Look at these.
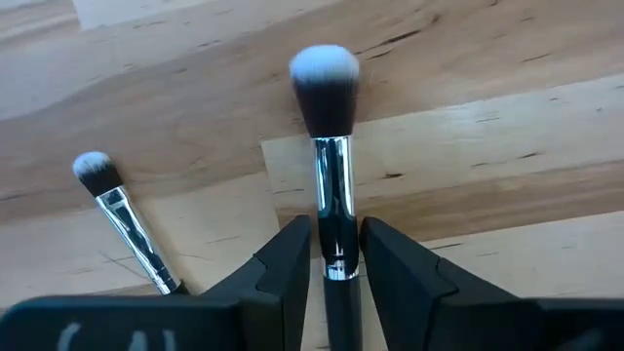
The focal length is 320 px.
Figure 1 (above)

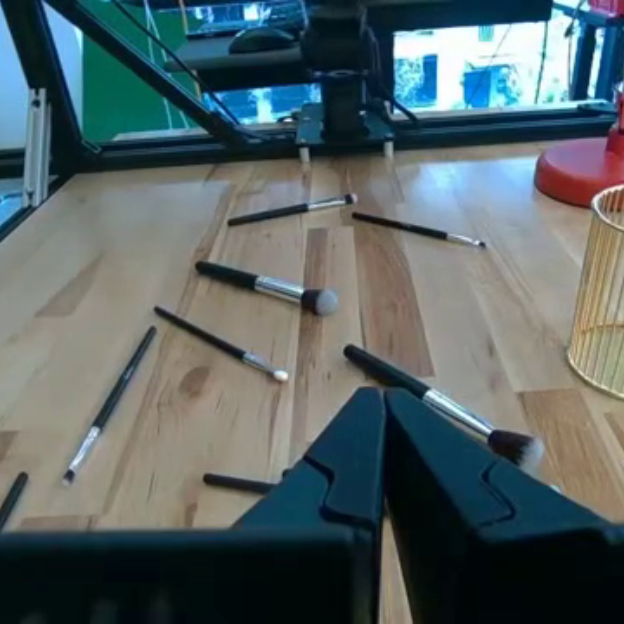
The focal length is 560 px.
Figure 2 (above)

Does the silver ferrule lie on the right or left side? Right.
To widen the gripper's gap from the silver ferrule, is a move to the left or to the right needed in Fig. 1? Right.
